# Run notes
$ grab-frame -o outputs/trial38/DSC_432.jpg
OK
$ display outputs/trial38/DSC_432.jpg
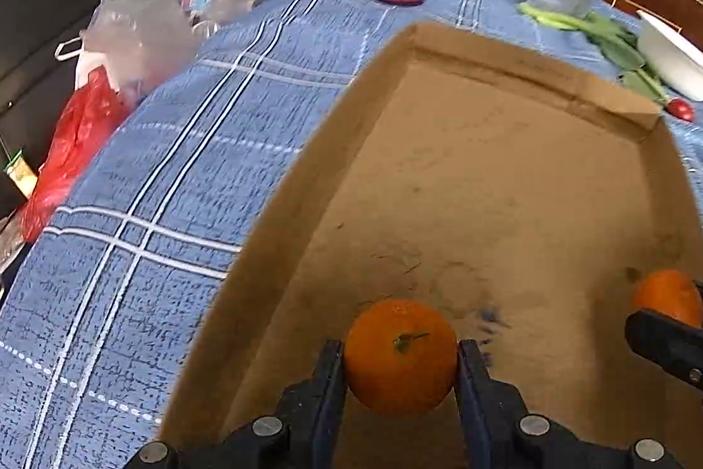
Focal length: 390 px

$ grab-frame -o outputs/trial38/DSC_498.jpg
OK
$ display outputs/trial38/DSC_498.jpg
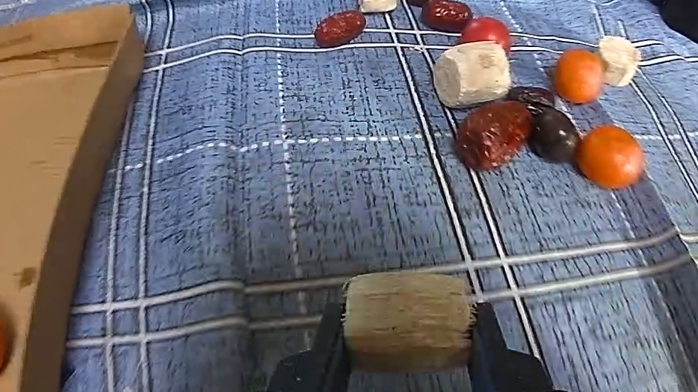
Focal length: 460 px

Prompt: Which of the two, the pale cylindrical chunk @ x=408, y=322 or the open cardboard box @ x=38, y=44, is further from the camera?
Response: It's the open cardboard box.

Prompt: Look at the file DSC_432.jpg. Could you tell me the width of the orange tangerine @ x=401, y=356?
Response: Maybe 1.3 inches.

